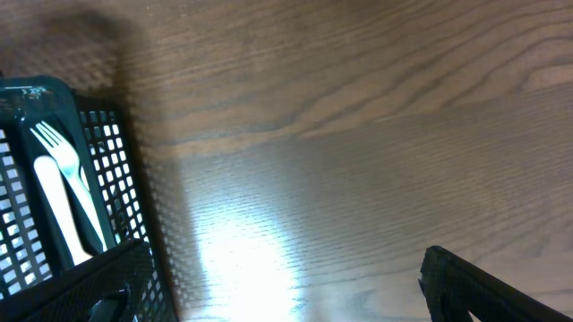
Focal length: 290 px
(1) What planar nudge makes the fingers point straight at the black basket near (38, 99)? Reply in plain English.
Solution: Adjust 20.0 cm left and 1.9 cm up.
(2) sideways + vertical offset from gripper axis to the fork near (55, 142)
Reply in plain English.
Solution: Shift 22.0 cm left and 2.8 cm down.
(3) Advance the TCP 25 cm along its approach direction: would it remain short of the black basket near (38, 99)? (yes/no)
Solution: No
